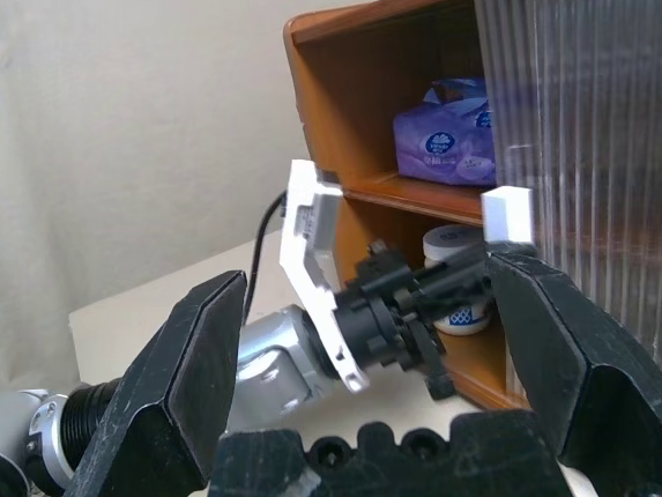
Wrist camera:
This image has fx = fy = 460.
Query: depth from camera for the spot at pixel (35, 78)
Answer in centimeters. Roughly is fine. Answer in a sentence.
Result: Looking through the camera, the spot at pixel (35, 78) is about 58 centimeters away.
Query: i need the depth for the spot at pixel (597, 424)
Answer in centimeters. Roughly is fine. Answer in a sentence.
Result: The spot at pixel (597, 424) appears at a camera distance of 7 centimeters.
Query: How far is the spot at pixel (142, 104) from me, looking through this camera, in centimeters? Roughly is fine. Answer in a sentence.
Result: Seen from the camera, the spot at pixel (142, 104) lies at a depth of 66 centimeters.
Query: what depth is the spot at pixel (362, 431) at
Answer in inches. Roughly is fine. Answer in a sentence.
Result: The distance between the lens and the spot at pixel (362, 431) is 3 inches.
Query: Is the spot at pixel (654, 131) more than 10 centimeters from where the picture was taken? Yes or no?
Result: Yes
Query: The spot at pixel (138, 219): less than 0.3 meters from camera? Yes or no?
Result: No
